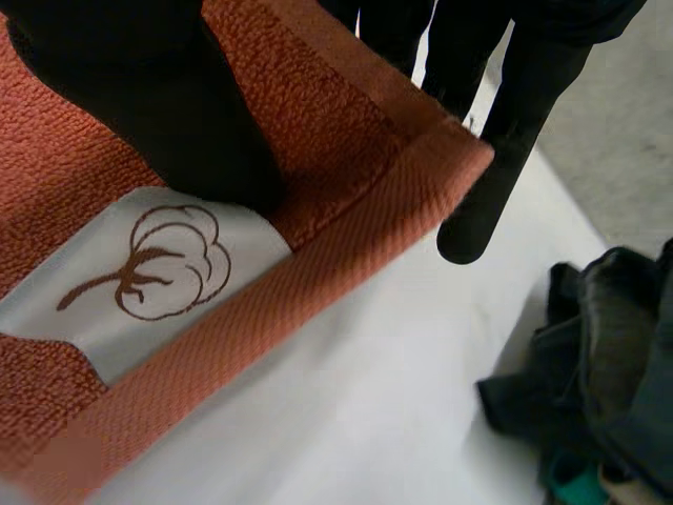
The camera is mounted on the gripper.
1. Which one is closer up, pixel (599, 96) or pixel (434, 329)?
pixel (434, 329)
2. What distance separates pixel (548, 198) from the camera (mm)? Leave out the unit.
505
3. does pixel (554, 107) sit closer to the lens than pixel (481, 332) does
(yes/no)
no
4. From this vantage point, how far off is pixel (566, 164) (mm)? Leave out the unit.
577
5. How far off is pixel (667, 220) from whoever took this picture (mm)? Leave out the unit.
530
